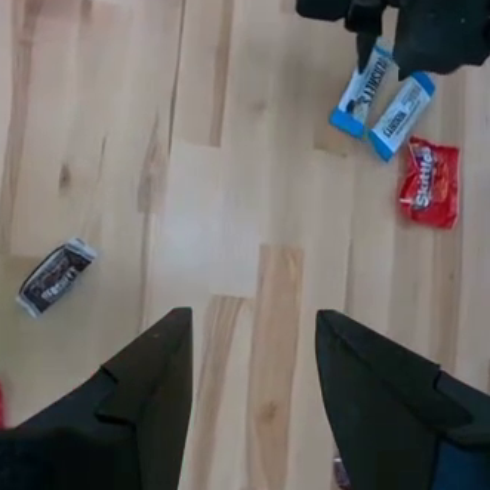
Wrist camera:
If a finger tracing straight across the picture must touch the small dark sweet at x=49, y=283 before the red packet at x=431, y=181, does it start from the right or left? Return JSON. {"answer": "left"}
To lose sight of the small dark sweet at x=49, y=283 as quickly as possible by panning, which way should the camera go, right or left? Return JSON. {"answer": "right"}
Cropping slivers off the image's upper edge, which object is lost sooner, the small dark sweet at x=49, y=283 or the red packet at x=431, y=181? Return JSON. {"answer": "the red packet"}
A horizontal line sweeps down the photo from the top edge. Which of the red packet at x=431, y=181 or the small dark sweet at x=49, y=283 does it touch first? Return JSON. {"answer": "the red packet"}
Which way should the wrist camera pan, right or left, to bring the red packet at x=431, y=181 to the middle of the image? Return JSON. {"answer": "right"}
